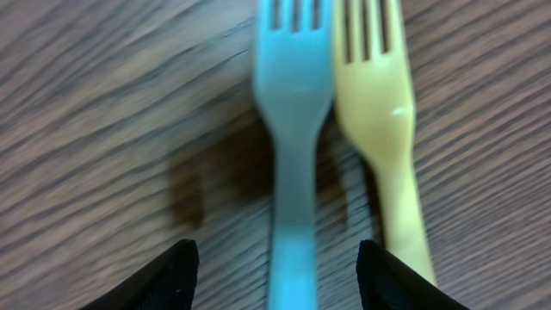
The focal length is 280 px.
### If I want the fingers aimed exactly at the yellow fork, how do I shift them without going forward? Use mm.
33 mm right; 50 mm up

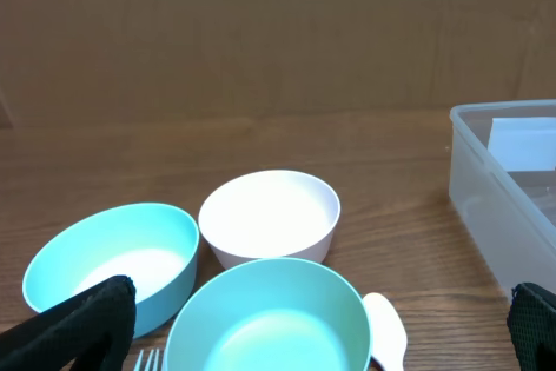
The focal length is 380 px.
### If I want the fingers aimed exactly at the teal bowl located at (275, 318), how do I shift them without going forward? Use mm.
36 mm left; 153 mm down

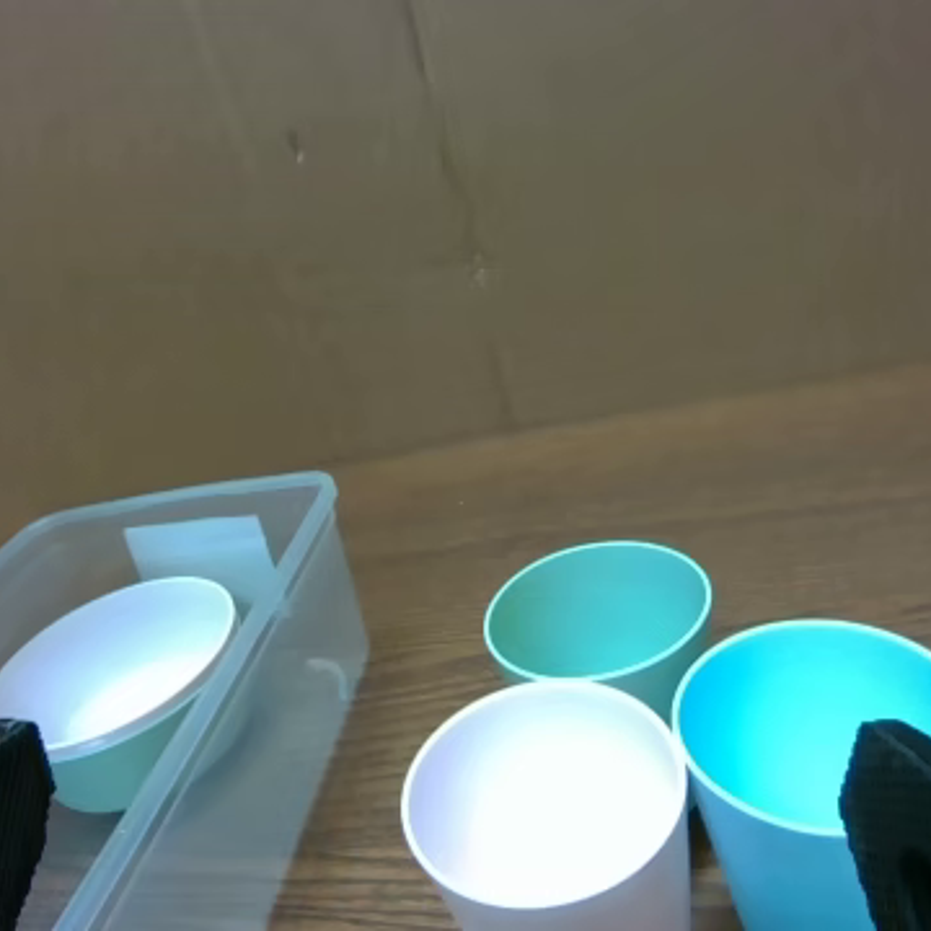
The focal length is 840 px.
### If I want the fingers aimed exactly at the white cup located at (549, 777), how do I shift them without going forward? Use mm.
32 mm right; 109 mm down

